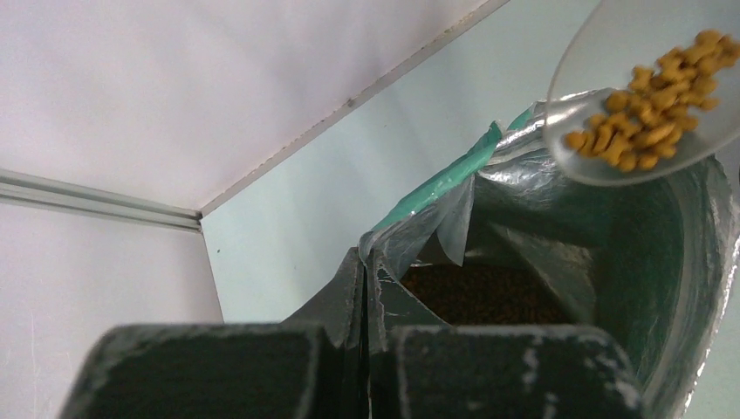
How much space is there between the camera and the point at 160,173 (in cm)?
58.4

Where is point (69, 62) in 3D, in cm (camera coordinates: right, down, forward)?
(-31.7, -15.4, 38.8)

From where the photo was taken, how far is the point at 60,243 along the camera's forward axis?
0.502 m

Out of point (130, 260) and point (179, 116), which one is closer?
point (179, 116)

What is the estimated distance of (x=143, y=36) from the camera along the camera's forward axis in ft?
1.284

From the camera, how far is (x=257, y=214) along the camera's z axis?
0.626 meters

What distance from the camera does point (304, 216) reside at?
0.582m

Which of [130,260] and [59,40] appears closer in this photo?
[59,40]

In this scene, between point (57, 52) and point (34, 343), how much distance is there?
32.2 cm

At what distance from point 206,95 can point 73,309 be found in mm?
323

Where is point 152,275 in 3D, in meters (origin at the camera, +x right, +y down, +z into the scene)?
(-0.353, 0.104, 0.596)

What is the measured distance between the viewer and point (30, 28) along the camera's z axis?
349 millimetres

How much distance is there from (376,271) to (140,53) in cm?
43.2

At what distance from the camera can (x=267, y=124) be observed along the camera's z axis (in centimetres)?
57.6

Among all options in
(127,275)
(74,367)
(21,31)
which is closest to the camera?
(21,31)

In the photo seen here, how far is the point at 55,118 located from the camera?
0.436 metres

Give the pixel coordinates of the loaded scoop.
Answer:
[649,131]

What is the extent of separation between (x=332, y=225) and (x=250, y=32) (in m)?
0.273
